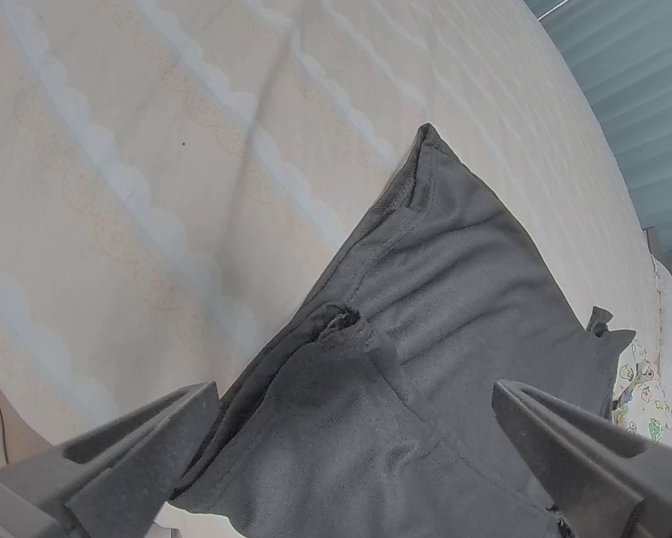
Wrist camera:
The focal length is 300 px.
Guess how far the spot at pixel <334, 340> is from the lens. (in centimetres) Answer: Around 15.9 centimetres
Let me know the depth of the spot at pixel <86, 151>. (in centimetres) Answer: Around 11.5 centimetres
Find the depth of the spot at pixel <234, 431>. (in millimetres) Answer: Around 127 millimetres
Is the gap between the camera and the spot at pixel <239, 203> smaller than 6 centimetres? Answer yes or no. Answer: No
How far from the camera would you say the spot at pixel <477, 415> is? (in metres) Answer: Around 0.214 metres
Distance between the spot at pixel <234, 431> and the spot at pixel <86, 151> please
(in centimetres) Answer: Around 15.0 centimetres
